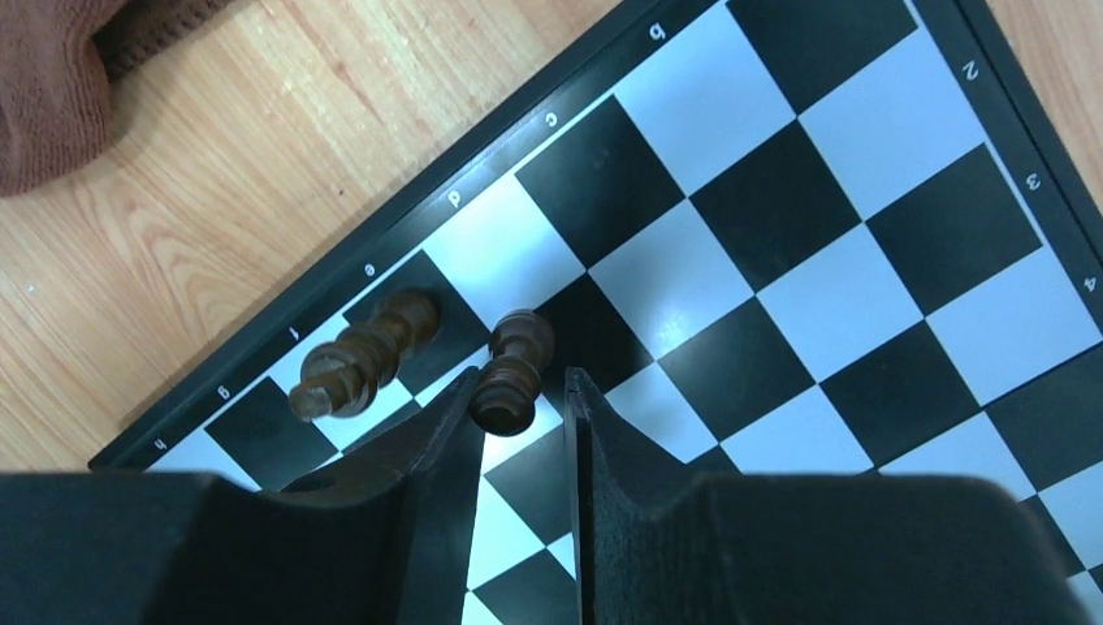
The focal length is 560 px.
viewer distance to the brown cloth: 13.1cm
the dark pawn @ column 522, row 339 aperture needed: 1.2cm
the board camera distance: 13.9cm
